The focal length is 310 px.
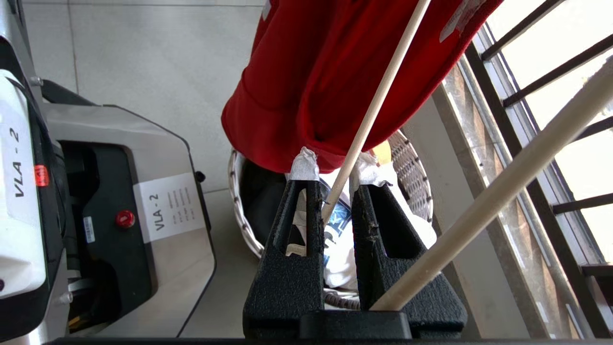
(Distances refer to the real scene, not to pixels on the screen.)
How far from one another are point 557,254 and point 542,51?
438mm

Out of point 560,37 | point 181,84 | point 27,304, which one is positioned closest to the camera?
point 27,304

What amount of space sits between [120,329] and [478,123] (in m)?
0.833

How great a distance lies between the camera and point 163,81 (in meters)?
0.863

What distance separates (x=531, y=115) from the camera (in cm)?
68.1

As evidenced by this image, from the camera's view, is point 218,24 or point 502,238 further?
point 218,24

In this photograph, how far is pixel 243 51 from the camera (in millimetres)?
972

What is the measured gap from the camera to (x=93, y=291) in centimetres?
44.8

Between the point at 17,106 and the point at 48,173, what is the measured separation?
64mm

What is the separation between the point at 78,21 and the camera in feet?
2.788

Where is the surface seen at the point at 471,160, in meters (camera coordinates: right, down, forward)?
(0.379, -0.027, 0.724)

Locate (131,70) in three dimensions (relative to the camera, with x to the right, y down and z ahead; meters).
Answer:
(-0.495, -0.282, 0.847)

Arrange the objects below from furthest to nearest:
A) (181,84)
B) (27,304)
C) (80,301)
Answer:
(181,84) > (80,301) > (27,304)

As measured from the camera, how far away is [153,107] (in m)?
0.830

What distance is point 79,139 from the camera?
1.678ft

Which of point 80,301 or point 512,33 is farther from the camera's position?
point 512,33

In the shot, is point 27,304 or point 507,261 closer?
point 27,304

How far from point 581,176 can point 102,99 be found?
3.711 feet

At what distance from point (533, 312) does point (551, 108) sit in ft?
1.465

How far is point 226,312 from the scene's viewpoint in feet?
2.274

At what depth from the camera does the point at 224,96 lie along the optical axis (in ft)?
2.969

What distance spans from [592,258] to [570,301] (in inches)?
3.77

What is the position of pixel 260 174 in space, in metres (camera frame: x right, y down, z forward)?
(-0.083, 0.004, 0.520)
